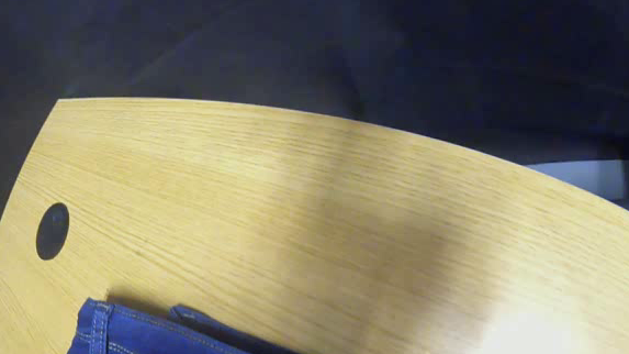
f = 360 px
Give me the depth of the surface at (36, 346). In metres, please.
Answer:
0.180 m
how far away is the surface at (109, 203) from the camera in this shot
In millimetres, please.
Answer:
210 mm
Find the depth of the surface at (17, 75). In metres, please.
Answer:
0.258 m
